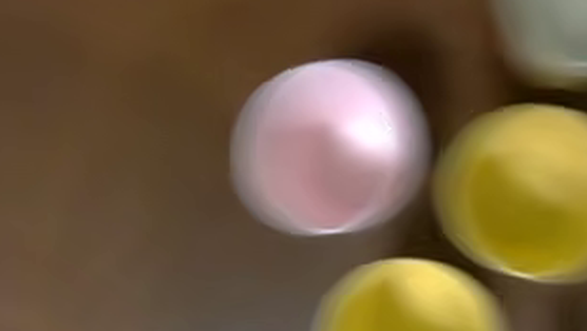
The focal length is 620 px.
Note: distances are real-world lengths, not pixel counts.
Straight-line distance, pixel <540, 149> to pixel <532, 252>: 4.8cm.
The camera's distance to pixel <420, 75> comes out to 36.0cm.
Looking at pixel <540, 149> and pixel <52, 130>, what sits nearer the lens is pixel <540, 149>.
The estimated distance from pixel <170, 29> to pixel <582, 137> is 25.5cm.
